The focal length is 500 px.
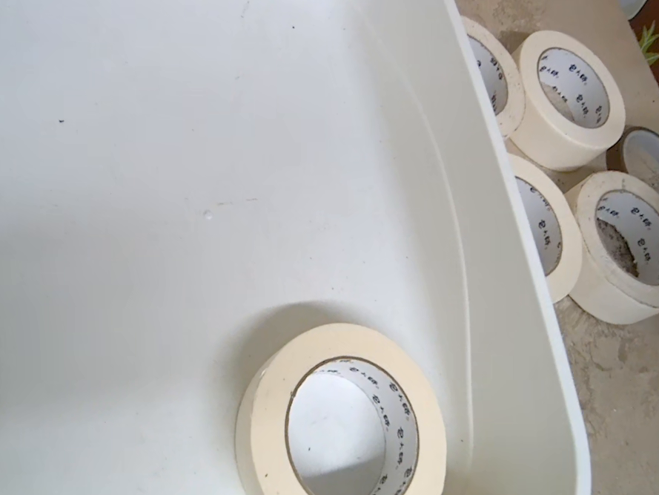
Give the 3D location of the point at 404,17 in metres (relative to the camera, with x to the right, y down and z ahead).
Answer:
(0.053, -0.155, 0.385)

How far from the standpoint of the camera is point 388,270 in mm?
359

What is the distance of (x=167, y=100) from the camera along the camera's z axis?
0.34 metres

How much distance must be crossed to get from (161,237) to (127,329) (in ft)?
0.19

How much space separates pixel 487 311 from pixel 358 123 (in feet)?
0.56

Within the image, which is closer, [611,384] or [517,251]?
[517,251]

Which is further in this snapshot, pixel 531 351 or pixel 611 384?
pixel 611 384

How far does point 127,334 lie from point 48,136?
0.415ft

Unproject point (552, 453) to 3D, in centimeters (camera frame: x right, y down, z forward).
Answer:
(11.5, 10.1, 26.1)

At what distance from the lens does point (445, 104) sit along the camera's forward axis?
1.149 ft

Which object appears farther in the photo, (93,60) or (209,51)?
(209,51)

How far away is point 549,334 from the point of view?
27.5cm

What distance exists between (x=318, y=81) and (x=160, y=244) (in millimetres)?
181

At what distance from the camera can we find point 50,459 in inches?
9.25

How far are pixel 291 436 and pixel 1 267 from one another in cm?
18.5

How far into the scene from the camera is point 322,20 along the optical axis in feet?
1.40

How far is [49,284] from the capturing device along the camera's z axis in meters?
0.27

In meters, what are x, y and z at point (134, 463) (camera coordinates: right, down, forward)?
(-0.104, 0.107, 0.249)

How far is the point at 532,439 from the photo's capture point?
27.4cm

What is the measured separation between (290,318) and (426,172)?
0.454ft

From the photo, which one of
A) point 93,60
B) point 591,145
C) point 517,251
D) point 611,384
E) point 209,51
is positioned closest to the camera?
point 517,251

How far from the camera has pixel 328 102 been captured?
398 millimetres

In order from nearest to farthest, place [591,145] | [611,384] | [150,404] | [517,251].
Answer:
[150,404]
[517,251]
[611,384]
[591,145]
